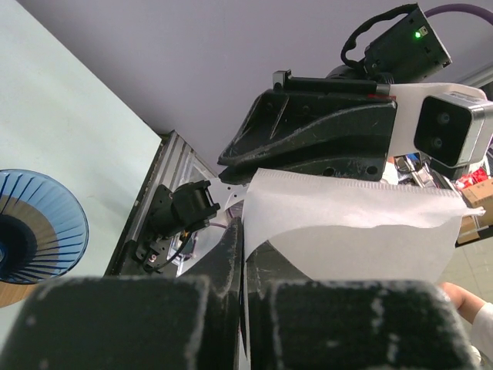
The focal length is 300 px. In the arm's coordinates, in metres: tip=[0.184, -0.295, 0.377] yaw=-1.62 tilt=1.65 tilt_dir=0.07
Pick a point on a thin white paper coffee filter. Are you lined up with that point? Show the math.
Thin white paper coffee filter: at (344, 229)
Spot straight below the gripper: left of the image
Error right in the image ≈ -0.003 m
Error up in the image ≈ -0.029 m
Image right, in the arm's axes = (cos(yaw), sin(yaw)) = (cos(-1.62), sin(-1.62)) = (-0.049, -0.999)
Image up, in the arm's axes = (-sin(yaw), cos(yaw)) = (0.999, -0.049)
Move = error right * image right + error up * image up = -0.003 * (-0.049, -0.999) + (-0.029) * (0.999, -0.049) = (-0.029, 0.004) m
Target = tip + move = (0.184, -0.295) + (-0.029, 0.004) = (0.155, -0.291) m
Length of the move = sqrt((-0.029)^2 + 0.004^2) = 0.029 m
Lined up (within 0.02 m)? 0.029 >= 0.02, so no
